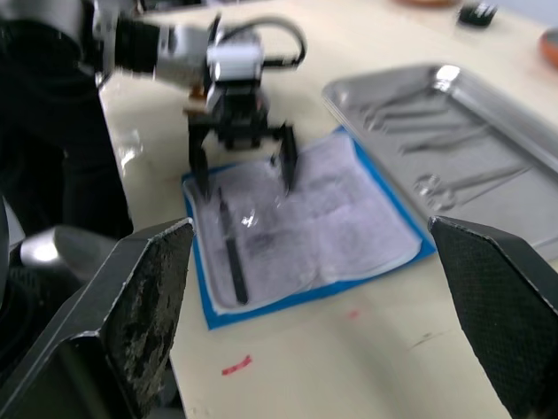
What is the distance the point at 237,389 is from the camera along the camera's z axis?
21.5 centimetres

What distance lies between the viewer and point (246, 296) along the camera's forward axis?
251 millimetres

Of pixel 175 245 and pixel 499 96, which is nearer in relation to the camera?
pixel 175 245

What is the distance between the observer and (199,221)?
301 millimetres

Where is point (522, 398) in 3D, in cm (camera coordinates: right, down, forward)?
(4.6, 3.5, 6.5)

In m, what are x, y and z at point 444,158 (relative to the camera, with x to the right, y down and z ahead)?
(0.174, -0.054, 0.363)

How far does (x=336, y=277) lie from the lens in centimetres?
26.1

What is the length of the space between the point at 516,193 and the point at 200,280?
0.994ft

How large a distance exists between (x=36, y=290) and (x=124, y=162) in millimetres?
160

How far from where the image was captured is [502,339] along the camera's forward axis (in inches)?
2.73

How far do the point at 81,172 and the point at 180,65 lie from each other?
1.692 feet

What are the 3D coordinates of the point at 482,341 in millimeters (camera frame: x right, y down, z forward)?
(45, 30, 77)

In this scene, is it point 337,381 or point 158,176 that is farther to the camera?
point 158,176

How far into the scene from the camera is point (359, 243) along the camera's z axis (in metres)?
0.280

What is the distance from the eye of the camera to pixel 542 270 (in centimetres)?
6.4

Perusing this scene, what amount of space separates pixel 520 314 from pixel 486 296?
0.010 metres

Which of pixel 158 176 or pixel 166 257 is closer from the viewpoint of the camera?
pixel 166 257

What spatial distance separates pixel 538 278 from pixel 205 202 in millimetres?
279

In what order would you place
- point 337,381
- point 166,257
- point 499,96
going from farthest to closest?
1. point 499,96
2. point 337,381
3. point 166,257

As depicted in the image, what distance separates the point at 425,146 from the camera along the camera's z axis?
0.377 metres

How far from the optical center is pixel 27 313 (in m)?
0.329

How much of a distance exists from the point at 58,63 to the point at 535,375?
37.8 centimetres

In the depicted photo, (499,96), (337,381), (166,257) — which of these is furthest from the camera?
(499,96)
